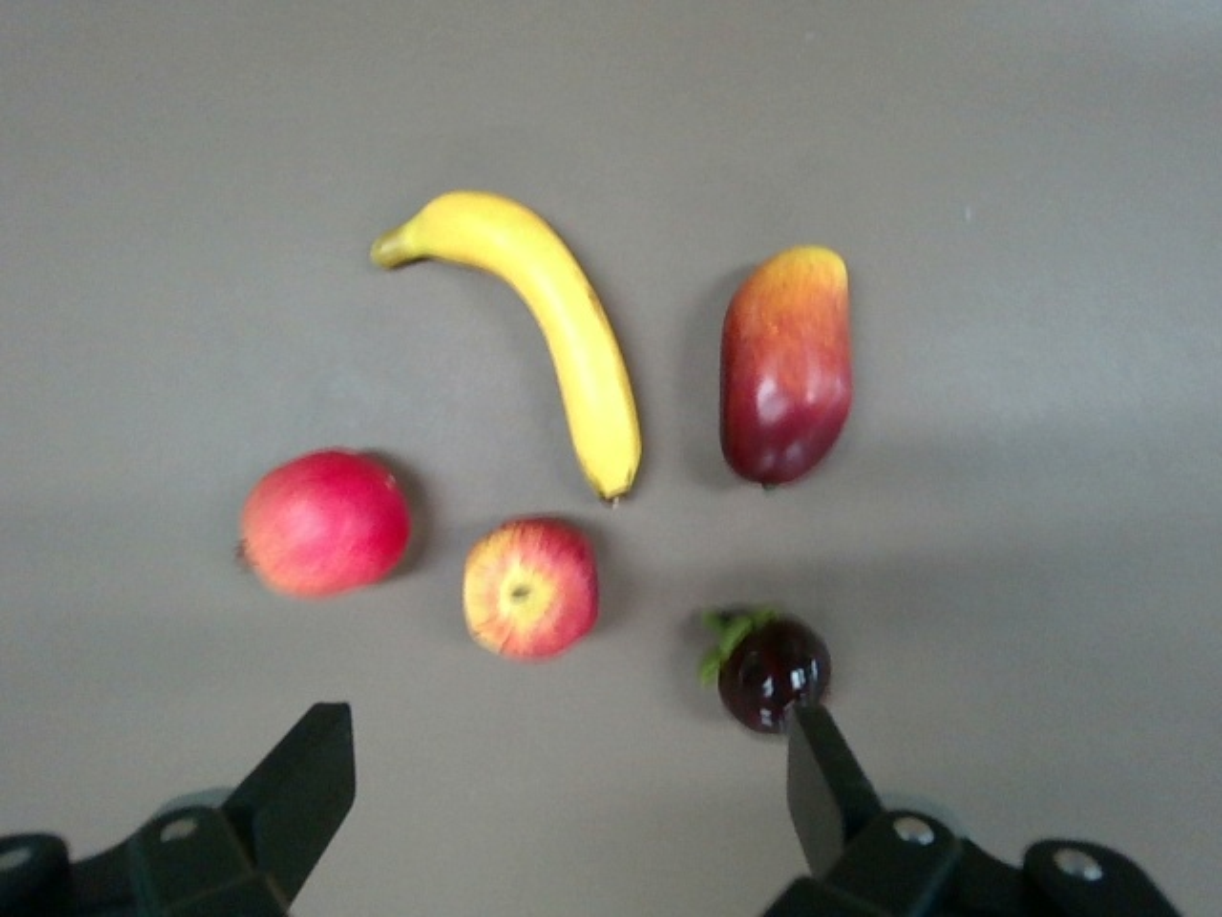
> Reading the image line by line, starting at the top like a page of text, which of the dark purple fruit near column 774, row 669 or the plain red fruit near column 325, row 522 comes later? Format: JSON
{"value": "the dark purple fruit"}
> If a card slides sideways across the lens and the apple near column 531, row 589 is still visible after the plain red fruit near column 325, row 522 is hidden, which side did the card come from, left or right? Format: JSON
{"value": "left"}
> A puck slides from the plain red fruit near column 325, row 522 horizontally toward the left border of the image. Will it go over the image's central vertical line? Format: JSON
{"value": "no"}
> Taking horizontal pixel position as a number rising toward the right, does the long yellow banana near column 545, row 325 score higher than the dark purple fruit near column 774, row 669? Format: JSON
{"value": "no"}
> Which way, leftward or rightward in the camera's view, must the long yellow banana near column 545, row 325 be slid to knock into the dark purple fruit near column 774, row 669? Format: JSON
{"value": "rightward"}
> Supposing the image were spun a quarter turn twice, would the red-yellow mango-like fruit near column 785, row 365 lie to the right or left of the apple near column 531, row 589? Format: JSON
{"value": "left"}
